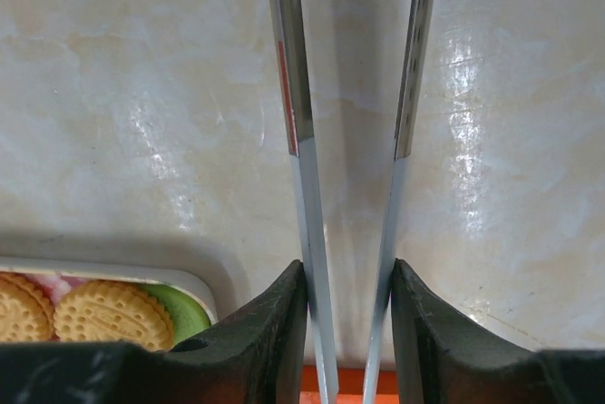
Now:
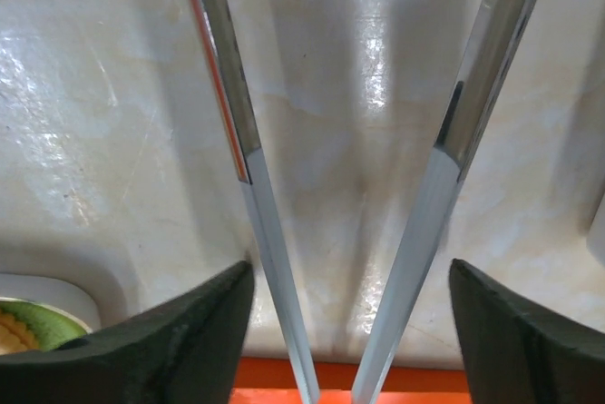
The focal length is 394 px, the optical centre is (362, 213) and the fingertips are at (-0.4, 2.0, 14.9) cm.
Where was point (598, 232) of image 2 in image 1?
out of view
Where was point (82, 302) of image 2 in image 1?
[202, 290]
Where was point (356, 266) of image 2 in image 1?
[426, 253]
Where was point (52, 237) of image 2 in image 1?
[180, 235]
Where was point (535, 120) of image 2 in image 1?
[585, 92]
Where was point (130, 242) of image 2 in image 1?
[235, 237]
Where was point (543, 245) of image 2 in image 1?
out of view
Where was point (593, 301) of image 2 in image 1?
out of view
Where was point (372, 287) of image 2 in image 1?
[444, 274]
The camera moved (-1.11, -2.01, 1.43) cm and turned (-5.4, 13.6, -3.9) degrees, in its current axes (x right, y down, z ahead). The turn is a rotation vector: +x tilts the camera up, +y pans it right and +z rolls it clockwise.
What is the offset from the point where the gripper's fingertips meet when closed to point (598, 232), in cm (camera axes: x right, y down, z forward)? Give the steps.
Same point in image 1: out of view, so can't triangulate
Estimated depth ≈ 15.3 cm
Right of the camera = (x − centre x) × depth ÷ focal length = (598 − 362) × 15.3 ÷ 394 = 9.2 cm
Down from the camera = (y − centre y) × depth ÷ focal length = (232 − 213) × 15.3 ÷ 394 = 0.7 cm
Offset = (right, down, depth) − fingertips = (9.2, 0.7, 15.3) − (-0.4, 2.0, 14.9) = (9.6, -1.3, 0.4) cm
Would closing now pinch that exact spot? no
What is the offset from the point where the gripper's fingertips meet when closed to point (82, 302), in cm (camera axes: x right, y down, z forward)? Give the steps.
Same point in image 1: (202, 290)
Lens distortion: small
Corrected for the turn = (202, 290) rotated by (5.4, -13.6, 3.9) degrees = (78, 244)
Disparity in y = 244 − 302 = -58 px
Pixels from centre = 244 − 213 = 31 px
Depth = (focal length × move down − pixels from centre × move ahead) ÷ disparity = (394 × (-2.01) − 31 × 1.43) ÷ (-58) = (-791.94 − 44.33) ÷ (-58) = -836.27 ÷ (-58) = 14.4 cm
Right of the camera ≈ -10.4 cm
Down from the camera ≈ 3.3 cm
Offset = (right, down, depth) − fingertips = (-10.4, 3.3, 14.4) − (-0.4, 2.0, 14.9) = (-10.0, 1.3, -0.5) cm
Would closing now pinch that exact spot? no
